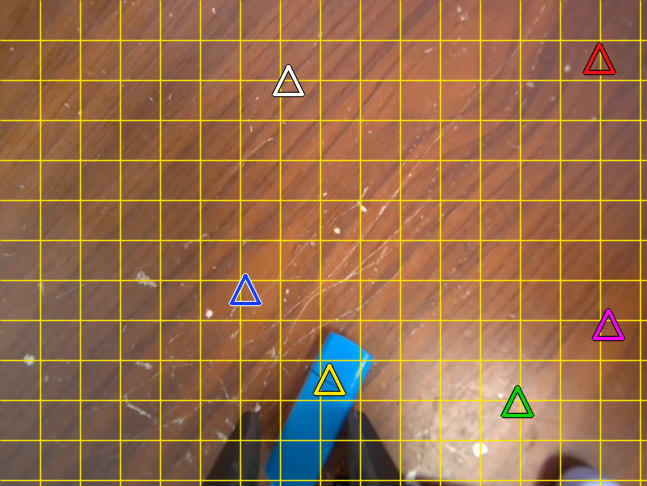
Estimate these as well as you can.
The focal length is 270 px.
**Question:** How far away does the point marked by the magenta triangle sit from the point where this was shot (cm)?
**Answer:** 10

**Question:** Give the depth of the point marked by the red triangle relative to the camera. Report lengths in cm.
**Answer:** 12

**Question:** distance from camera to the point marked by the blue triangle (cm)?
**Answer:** 10

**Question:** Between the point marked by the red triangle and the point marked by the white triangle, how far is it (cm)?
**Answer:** 12

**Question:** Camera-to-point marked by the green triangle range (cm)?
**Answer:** 10

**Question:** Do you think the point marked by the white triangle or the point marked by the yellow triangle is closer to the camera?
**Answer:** point marked by the yellow triangle

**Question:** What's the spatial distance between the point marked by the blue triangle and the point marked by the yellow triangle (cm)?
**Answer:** 4

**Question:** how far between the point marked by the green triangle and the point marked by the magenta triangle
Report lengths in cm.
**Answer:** 4

